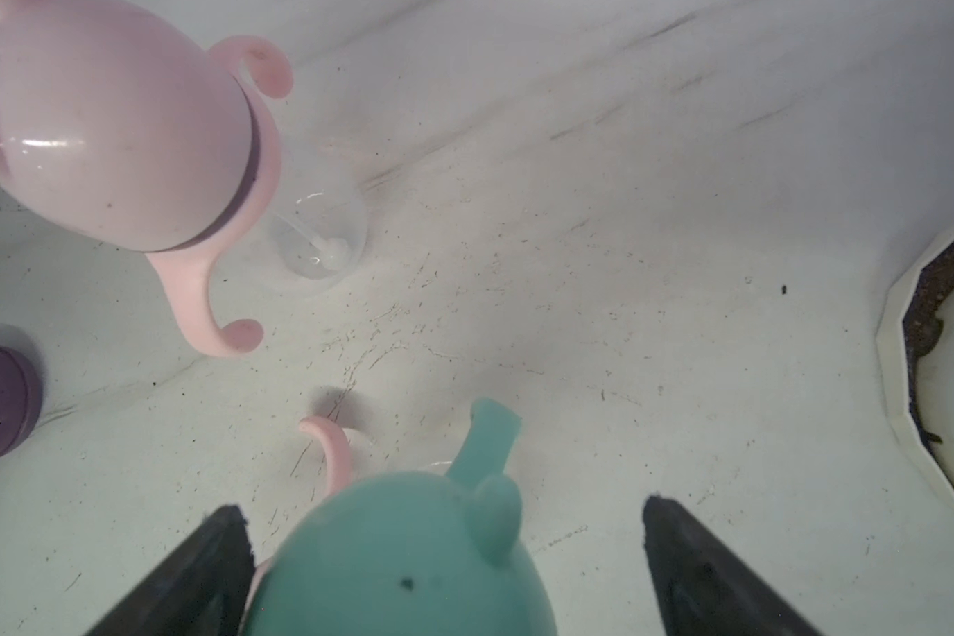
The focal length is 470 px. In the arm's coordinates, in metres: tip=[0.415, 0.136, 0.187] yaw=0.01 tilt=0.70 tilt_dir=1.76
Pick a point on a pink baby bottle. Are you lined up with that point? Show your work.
Pink baby bottle: at (114, 123)
Going straight down, the gripper lands at: (445, 529)
Error right in the image: about -0.085 m
Error up in the image: about 0.087 m
Image right, in the arm's axes = (cos(yaw), sin(yaw)) = (cos(0.01), sin(0.01)) = (1.000, 0.010)
Image up, in the arm's axes = (-sin(yaw), cos(yaw)) = (-0.010, 1.000)
Move = error right * image right + error up * image up = -0.085 * (1.000, 0.010) + 0.087 * (-0.010, 1.000) = (-0.086, 0.086) m
New position = tip + move = (0.415, 0.136) + (-0.086, 0.086) = (0.329, 0.222) m
Length of the move = sqrt((-0.086)^2 + 0.086^2) = 0.122 m
Lined up (within 0.02 m)? 0.122 >= 0.02, so no
